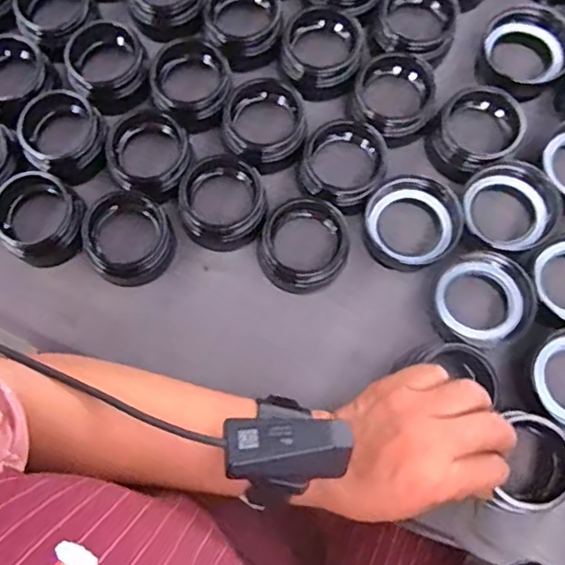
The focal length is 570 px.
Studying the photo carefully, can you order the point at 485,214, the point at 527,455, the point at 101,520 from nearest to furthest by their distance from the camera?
the point at 101,520
the point at 527,455
the point at 485,214

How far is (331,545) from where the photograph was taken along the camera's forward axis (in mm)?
511

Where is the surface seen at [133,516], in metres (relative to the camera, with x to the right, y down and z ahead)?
(-0.072, 0.114, 0.268)

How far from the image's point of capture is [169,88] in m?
0.482

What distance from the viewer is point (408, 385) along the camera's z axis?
0.357 meters

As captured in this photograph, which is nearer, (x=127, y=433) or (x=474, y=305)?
(x=127, y=433)

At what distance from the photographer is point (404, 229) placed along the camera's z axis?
46.1 centimetres

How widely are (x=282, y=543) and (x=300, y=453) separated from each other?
21.4 cm

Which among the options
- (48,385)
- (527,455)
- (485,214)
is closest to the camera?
(48,385)

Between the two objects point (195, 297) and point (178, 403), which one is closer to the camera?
point (178, 403)

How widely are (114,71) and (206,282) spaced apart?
0.651 ft

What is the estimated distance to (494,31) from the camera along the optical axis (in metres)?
0.481

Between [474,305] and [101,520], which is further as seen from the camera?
[474,305]

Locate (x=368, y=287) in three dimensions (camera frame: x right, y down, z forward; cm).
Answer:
(6.5, 0.5, 44.5)

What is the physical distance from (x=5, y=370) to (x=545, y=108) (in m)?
0.452

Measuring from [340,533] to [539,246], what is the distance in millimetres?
305

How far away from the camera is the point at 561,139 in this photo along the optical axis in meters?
0.452

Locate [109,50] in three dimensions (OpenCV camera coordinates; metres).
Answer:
(-0.143, -0.190, 0.480)

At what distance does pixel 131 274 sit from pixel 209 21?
8.48 inches

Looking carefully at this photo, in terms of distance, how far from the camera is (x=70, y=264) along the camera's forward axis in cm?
43.9

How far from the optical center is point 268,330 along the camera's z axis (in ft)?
1.528

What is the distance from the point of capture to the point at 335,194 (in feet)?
1.490

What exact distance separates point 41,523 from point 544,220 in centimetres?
38.6
